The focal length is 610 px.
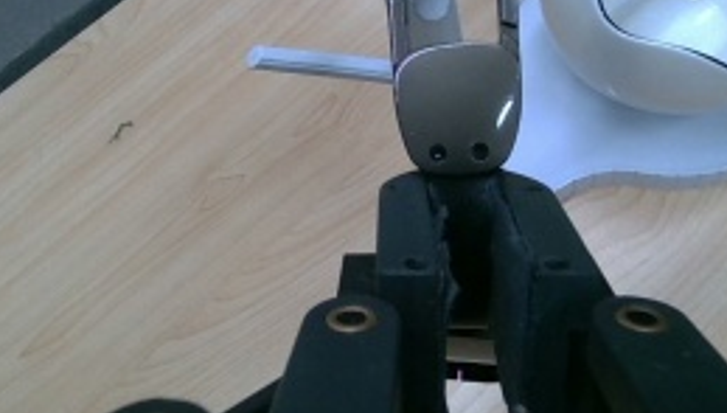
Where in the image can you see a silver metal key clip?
[453, 63]

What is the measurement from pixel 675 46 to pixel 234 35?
279mm

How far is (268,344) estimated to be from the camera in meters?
0.32

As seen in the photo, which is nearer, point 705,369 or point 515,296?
point 705,369

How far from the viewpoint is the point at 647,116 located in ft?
1.00

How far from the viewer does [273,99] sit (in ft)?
1.25

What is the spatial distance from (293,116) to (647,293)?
0.22 meters

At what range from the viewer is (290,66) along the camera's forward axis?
0.601 ft

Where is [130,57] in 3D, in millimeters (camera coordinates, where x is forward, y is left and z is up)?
(423, 159, 102)

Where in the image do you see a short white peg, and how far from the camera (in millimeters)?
(315, 63), 186 millimeters

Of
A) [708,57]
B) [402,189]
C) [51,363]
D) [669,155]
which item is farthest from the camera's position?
[51,363]

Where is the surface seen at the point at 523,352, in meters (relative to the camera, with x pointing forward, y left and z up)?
(0.081, -0.022, -0.019)

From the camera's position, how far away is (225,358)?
12.63 inches

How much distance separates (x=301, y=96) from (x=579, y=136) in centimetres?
16.7

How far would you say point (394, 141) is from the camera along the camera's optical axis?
13.70 inches

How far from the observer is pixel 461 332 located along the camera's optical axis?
110 millimetres

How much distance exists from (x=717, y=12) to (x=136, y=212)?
0.34m

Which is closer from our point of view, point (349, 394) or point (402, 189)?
point (349, 394)

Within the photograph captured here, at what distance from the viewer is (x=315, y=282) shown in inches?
12.81
